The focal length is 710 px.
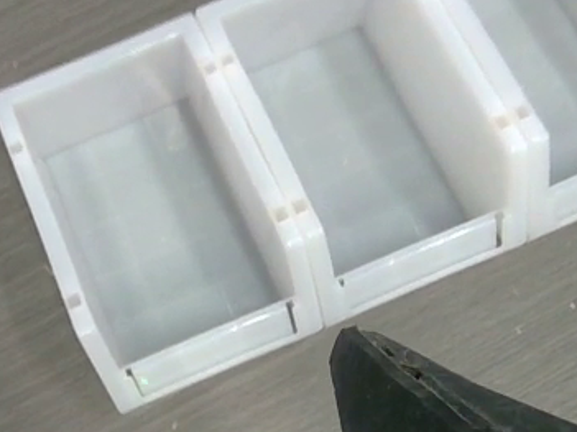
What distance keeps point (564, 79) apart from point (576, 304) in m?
0.141

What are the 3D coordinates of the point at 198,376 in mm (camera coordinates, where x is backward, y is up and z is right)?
(-378, -87, -49)

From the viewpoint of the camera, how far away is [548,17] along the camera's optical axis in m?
0.495

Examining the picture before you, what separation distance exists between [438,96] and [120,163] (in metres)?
0.190

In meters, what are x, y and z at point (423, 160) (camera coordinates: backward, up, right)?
(-0.459, 0.033, 0.079)

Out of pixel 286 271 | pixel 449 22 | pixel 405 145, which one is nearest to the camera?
pixel 286 271

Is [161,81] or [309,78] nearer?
[161,81]

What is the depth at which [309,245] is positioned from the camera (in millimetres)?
360

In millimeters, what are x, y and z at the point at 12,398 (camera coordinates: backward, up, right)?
(-394, -108, -163)

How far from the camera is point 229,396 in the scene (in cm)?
40.8

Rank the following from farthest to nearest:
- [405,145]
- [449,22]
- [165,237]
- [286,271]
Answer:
[405,145] → [165,237] → [449,22] → [286,271]

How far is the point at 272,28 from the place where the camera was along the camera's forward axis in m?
0.426

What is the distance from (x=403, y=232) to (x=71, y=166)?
0.680ft

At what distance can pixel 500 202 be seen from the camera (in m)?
0.406

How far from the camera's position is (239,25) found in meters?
0.404

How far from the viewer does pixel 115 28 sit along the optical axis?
0.470 meters

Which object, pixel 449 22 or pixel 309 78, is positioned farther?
pixel 309 78

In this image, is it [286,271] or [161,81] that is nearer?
[286,271]

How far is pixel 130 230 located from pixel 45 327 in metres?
0.079

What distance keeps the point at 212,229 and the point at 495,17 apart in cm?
22.7

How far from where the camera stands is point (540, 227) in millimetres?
417

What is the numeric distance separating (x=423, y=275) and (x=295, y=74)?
0.154 metres

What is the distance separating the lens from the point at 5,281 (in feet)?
1.358
